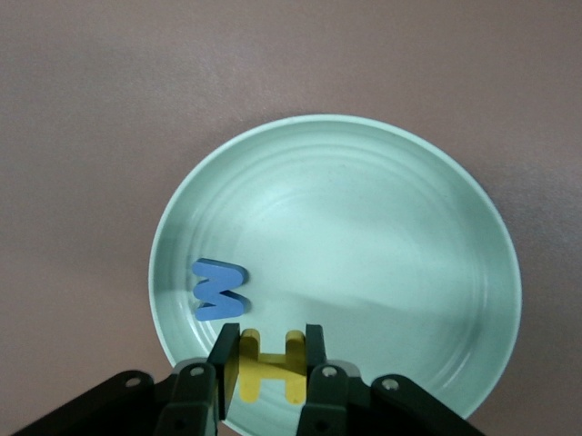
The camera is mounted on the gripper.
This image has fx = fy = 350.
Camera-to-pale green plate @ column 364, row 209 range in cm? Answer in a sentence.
I'd say 19.8 cm.
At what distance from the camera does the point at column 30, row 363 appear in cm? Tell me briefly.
26.2 cm, roughly.
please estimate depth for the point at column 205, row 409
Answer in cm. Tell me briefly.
Depth: 9.1 cm.
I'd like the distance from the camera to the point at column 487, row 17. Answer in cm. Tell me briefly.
Approximately 17.5 cm.
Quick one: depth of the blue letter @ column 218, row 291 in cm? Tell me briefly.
Somewhere near 21.3 cm.
